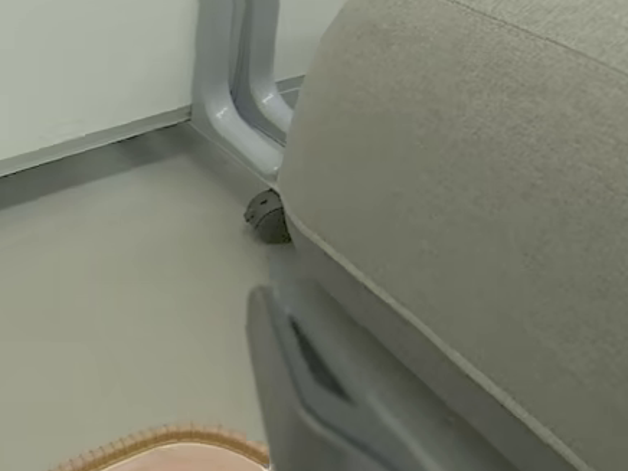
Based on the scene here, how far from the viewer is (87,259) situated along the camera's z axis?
0.71 m

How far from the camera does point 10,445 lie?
1.717ft

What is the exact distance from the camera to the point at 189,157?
2.897ft

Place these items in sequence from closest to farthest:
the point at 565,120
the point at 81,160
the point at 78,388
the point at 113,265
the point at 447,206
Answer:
the point at 565,120 < the point at 447,206 < the point at 78,388 < the point at 113,265 < the point at 81,160

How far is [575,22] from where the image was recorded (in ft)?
1.58

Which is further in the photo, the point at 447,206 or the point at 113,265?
the point at 113,265

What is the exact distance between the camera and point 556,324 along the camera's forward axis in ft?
1.58

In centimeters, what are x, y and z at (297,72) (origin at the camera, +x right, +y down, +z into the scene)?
(-2.3, -20.5, 93.9)

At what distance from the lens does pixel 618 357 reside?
1.501 feet

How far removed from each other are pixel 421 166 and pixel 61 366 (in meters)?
0.34

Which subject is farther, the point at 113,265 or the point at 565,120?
the point at 113,265

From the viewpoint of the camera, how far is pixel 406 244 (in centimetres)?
55.1

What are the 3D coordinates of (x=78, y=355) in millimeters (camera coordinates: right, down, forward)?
(-208, 109, 613)

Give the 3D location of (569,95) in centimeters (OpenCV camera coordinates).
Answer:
(13.8, -7.8, 46.3)

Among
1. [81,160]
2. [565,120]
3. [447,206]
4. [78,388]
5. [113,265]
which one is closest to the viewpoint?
[565,120]

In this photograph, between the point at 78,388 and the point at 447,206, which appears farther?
the point at 78,388

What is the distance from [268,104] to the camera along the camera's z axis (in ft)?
2.87

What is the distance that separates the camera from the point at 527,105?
1.556 feet

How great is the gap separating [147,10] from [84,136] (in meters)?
0.15

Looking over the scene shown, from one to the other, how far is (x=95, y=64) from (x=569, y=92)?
0.45m

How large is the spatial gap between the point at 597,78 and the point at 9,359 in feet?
1.58

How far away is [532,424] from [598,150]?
182 mm
